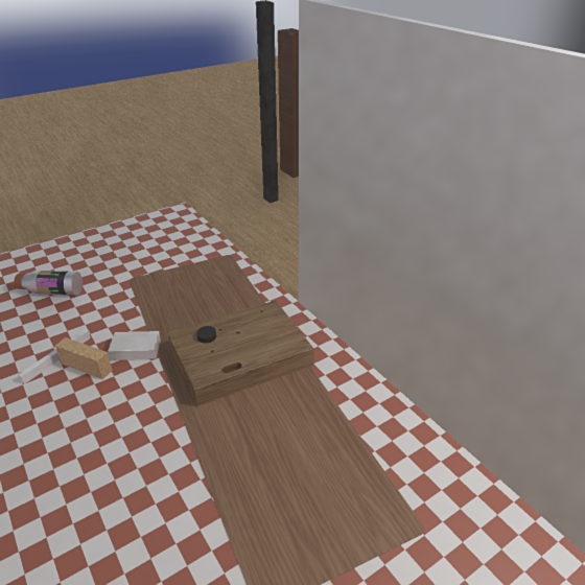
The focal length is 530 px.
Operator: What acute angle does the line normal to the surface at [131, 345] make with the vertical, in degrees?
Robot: 2
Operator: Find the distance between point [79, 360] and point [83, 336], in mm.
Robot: 77
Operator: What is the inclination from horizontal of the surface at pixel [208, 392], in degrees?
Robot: 90
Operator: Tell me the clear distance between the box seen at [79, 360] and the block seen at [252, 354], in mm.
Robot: 96
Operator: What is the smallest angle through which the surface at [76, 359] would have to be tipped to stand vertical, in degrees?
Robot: 1
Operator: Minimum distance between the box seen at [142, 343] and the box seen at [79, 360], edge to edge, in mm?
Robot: 16
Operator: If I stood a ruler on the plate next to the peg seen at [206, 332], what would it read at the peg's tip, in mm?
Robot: 10
